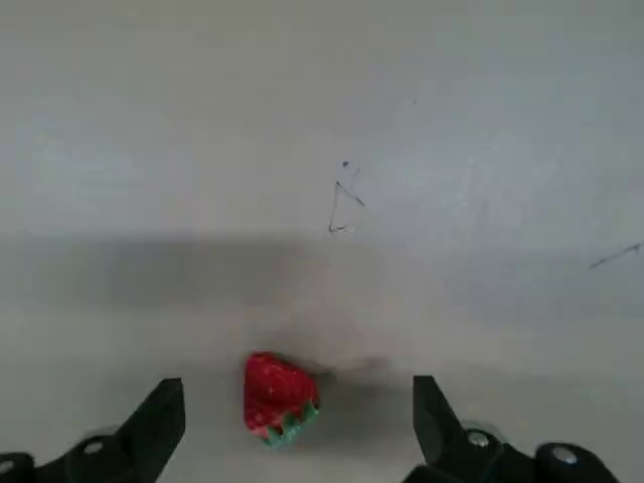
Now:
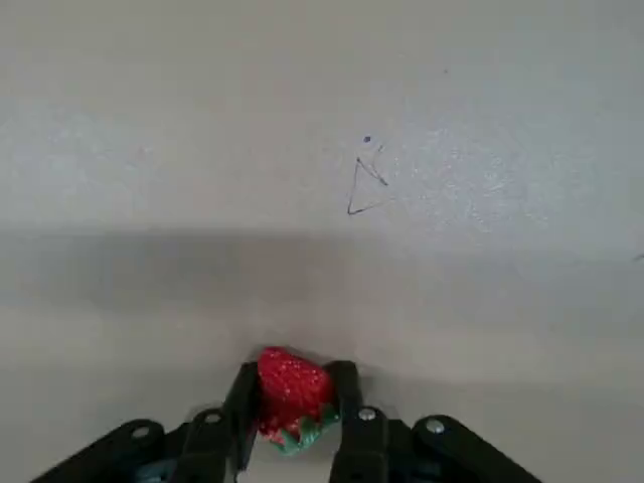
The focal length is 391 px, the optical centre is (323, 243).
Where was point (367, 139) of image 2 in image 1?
[345, 164]
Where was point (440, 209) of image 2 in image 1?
[416, 224]
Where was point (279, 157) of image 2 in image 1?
[263, 181]
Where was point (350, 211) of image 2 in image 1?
[331, 229]
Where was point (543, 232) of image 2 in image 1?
[516, 242]
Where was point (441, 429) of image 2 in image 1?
on the gripper
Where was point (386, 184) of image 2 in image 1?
[364, 204]
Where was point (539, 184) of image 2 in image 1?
[510, 196]
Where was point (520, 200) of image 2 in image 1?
[493, 212]
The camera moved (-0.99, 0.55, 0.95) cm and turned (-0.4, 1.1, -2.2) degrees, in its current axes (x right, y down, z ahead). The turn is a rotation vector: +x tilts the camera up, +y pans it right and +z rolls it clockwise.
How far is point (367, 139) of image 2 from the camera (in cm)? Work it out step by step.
Same point in image 1: (345, 164)
Lens distortion: small
Corrected for the turn = (345, 164) rotated by (0.4, -1.1, 2.2) degrees = (341, 162)
Parallax in x = 341 - 367 = -26 px
Pixels from centre = 341 - 323 = 18 px
Depth = (focal length · move right - pixels from centre · move ahead) / parallax = (391 · (-0.99) - 18 · 0.95) / (-26) = (-387.09 - 17.1) / (-26) = -404.19 / (-26) = 15.5 cm
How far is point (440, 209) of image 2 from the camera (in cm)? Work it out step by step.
Same point in image 1: (416, 224)
Lens distortion: small
Corrected for the turn = (416, 224) rotated by (0.4, -1.1, 2.2) degrees = (409, 225)
Parallax in x = 409 - 440 = -31 px
Pixels from centre = 409 - 323 = 86 px
Depth = (focal length · move right - pixels from centre · move ahead) / parallax = (391 · (-0.99) - 86 · 0.95) / (-31) = (-387.09 - 81.7) / (-31) = -468.79 / (-31) = 15.1 cm
